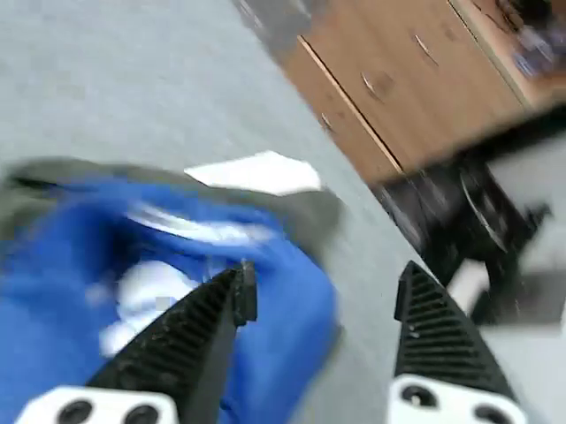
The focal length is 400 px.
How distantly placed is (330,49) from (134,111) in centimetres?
88.0

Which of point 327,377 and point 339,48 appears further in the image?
point 339,48

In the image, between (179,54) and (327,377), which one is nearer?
(327,377)

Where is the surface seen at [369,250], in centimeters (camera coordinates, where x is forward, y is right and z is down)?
(39.9, 9.7, 4.3)

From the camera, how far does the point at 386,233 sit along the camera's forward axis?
16.28 inches

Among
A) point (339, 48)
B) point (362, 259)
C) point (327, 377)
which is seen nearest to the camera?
point (327, 377)

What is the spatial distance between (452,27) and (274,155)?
0.71 metres

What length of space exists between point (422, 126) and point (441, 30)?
0.26 m

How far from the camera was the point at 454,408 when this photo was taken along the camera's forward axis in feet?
0.23

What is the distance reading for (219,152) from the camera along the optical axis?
37.2cm

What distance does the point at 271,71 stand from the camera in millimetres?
431

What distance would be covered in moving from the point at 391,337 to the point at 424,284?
0.946ft

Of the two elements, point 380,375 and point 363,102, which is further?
point 363,102

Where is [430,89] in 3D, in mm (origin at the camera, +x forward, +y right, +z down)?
(1001, 393, -291)

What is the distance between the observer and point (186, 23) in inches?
16.08

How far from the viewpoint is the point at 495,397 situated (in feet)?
0.24

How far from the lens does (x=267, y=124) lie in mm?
405

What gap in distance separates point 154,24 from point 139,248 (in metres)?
0.23

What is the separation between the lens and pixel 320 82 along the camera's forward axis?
1181mm

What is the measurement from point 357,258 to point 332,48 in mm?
866

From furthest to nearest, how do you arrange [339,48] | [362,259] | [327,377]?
1. [339,48]
2. [362,259]
3. [327,377]

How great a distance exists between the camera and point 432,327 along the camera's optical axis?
0.313ft

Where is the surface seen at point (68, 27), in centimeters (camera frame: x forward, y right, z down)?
(35.9, -18.1, -16.0)
